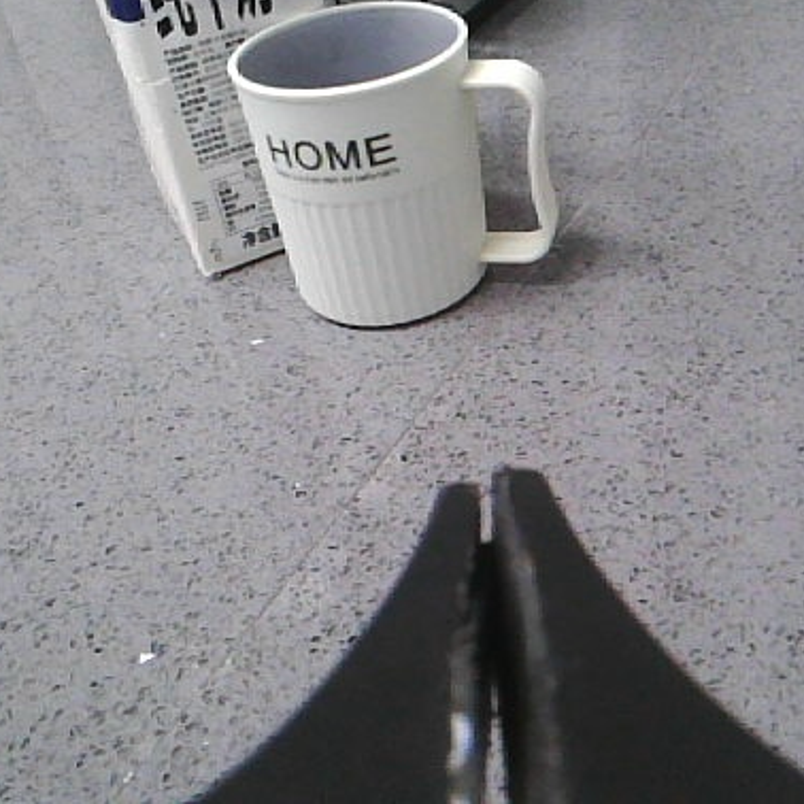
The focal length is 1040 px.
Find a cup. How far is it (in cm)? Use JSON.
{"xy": [356, 92], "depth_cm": 32.1}
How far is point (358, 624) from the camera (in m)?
0.270
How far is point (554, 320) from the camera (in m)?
0.369
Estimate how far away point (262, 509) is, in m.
0.309
